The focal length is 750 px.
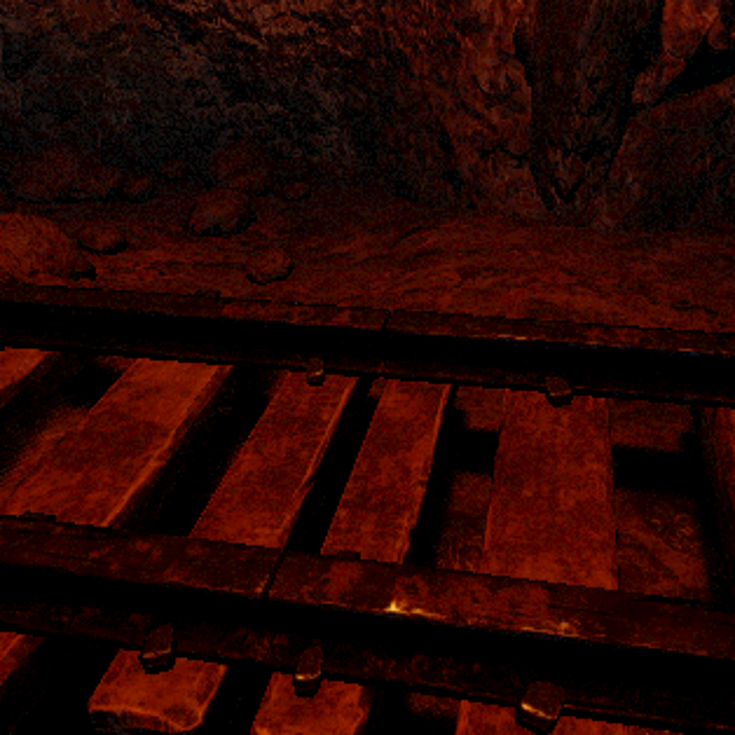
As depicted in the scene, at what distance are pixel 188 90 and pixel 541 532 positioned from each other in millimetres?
3183

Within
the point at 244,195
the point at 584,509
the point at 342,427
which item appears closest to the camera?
the point at 584,509

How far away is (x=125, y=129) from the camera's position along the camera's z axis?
374 centimetres

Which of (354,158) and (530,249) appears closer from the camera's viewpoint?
(530,249)

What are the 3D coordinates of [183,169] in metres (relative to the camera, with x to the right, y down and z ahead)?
(-0.81, -0.85, 3.57)

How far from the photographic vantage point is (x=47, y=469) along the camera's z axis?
50.0 inches

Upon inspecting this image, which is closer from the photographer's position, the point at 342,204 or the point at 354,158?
the point at 342,204

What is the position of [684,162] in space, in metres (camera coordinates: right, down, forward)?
(1.15, -0.71, 2.80)

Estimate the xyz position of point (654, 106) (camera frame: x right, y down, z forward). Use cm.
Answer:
(101, -88, 274)

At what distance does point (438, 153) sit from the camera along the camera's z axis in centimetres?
310

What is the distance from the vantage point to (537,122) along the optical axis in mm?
2728

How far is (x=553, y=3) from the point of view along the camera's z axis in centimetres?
254

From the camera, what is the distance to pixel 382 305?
231cm

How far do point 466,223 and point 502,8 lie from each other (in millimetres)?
720

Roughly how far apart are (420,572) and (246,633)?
0.77ft

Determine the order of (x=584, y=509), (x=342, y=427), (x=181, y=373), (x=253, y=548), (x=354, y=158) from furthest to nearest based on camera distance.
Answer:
1. (x=354, y=158)
2. (x=181, y=373)
3. (x=342, y=427)
4. (x=584, y=509)
5. (x=253, y=548)

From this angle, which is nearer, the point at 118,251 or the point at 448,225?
the point at 118,251

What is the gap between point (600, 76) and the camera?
258 cm

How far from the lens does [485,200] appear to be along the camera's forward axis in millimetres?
2900

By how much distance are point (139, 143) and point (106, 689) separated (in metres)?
3.31

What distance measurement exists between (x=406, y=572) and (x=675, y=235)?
2.26 m

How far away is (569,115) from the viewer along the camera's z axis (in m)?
2.62

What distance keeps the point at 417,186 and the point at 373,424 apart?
204cm
